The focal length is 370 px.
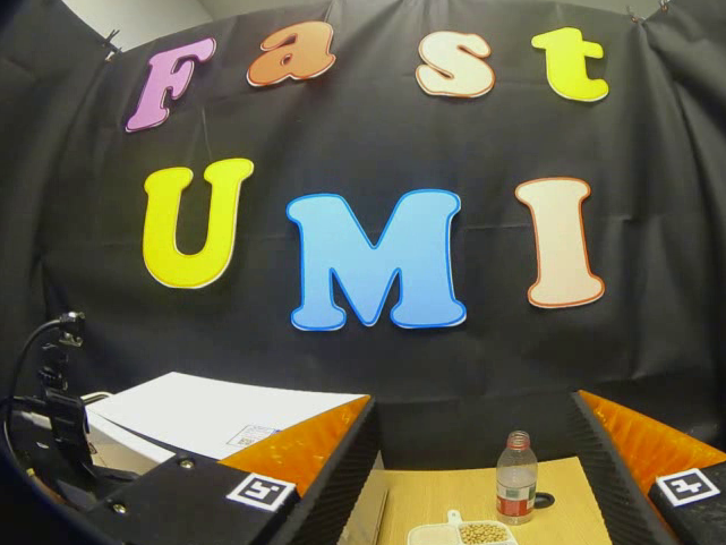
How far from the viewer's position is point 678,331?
1.788ft

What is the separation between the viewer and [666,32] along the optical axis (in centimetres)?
49.8

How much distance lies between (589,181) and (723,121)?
1.251 ft

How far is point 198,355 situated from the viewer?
761 millimetres

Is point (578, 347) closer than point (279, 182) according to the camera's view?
Yes

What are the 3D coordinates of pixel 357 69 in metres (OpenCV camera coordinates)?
(-0.047, -0.521, 0.723)

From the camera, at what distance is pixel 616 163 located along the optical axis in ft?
2.058

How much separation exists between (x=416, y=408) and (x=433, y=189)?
503mm

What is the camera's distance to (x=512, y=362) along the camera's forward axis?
66.3 cm

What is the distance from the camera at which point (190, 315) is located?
76.4cm

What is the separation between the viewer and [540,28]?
2.184ft

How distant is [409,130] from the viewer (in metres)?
0.705

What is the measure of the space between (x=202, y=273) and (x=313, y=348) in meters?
0.304

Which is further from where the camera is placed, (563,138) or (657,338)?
(563,138)

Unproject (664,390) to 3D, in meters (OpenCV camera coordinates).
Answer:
(0.616, 0.315, 0.543)

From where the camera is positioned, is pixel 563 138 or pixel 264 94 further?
pixel 264 94

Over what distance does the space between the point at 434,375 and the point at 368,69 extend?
0.770 metres

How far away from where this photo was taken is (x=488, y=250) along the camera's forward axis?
2.235 feet

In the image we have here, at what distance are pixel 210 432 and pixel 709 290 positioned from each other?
3.121 feet

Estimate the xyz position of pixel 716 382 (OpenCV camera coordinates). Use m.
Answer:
(0.734, 0.309, 0.473)

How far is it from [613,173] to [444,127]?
398mm
